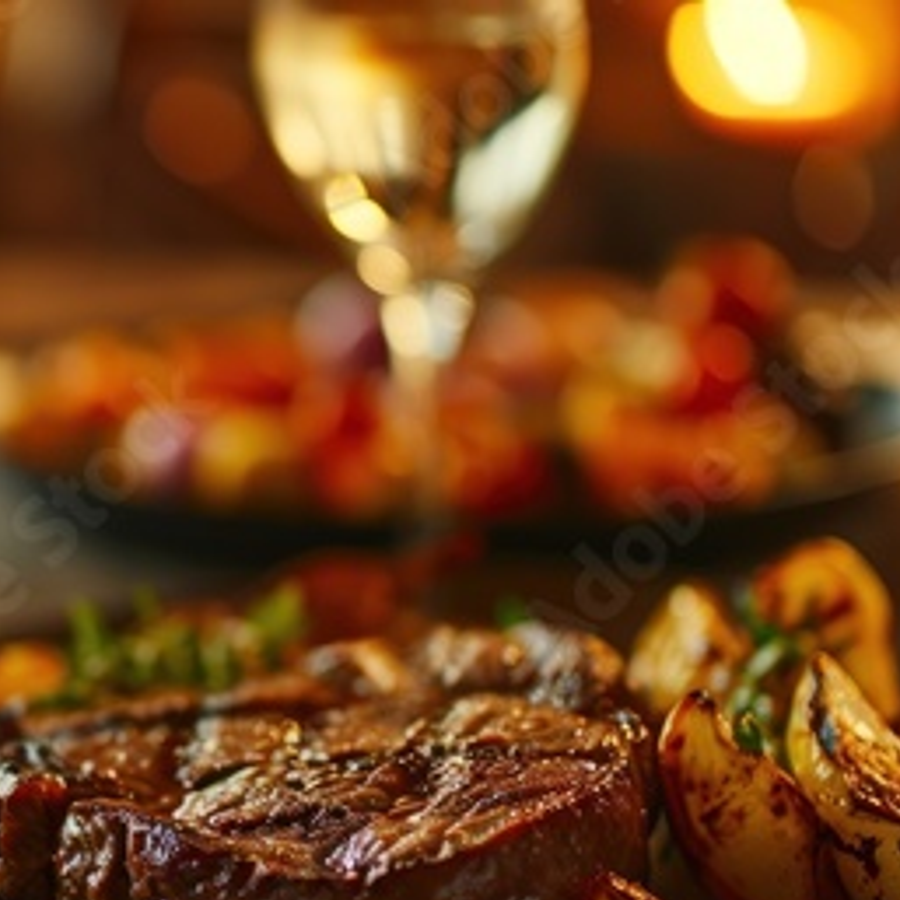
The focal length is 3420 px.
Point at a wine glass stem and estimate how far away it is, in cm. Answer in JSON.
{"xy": [421, 386], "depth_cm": 86.0}
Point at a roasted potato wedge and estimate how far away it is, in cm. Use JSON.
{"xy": [744, 824], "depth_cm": 57.2}
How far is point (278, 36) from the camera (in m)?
0.845
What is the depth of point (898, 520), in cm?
89.6
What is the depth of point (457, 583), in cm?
78.3
